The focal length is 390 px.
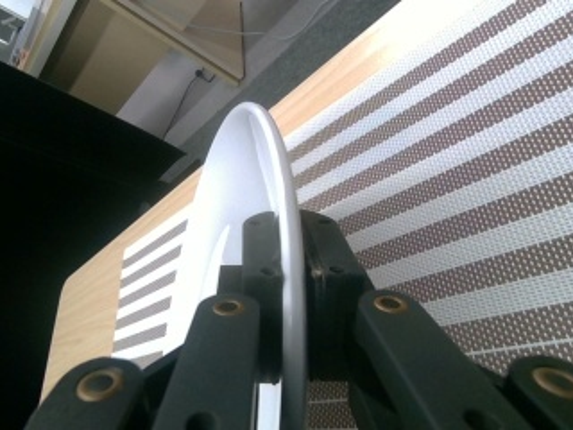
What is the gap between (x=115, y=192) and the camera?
1509 millimetres

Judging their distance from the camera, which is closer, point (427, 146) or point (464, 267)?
point (464, 267)

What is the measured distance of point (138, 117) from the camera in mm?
2514

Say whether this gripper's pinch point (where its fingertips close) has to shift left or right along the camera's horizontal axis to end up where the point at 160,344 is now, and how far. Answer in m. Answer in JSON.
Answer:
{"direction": "left", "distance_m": 0.106}

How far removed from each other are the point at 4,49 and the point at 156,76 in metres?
2.947

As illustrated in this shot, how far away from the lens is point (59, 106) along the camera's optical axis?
1266 mm

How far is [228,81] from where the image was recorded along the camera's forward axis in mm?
1679

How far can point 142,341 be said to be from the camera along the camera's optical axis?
0.345 meters

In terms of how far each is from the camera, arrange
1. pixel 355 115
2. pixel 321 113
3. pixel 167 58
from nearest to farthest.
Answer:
pixel 355 115 → pixel 321 113 → pixel 167 58

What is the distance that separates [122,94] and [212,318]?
1.814 metres

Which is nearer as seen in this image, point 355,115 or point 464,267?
point 464,267

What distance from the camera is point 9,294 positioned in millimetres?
1160

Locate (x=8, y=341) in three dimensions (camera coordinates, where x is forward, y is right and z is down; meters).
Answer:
(1.114, -0.859, 0.391)

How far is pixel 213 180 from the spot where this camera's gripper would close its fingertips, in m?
0.097

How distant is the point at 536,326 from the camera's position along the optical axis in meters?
0.147

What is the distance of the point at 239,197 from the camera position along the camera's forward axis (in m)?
0.189

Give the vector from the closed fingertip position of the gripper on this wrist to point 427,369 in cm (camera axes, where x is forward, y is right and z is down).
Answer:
(-5.3, 2.3, 1.4)

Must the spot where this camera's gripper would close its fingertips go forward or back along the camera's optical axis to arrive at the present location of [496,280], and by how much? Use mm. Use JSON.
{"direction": "forward", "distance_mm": 47}

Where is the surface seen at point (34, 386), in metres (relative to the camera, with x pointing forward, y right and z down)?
(1.125, -0.779, 0.531)

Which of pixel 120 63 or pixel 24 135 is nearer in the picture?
pixel 24 135

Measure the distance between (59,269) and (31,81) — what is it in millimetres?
640

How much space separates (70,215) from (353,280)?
153.9 cm

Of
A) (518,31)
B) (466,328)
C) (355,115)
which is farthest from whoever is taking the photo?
(355,115)

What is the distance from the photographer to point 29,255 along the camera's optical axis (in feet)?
4.066

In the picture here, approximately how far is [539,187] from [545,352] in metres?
0.061

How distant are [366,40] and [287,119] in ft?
0.242

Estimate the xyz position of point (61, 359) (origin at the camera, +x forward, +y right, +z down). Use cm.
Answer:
(48.6, -29.8, 19.2)
